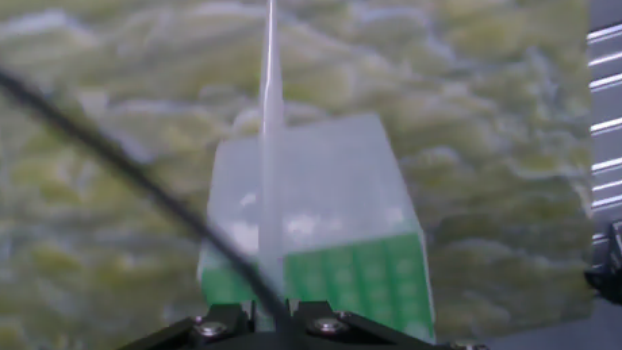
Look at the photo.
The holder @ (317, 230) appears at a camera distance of 34.7 cm.
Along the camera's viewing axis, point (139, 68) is 39.4 cm out.
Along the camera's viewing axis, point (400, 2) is 37.9 cm out.
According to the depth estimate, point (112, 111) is 41.5 cm from the camera.
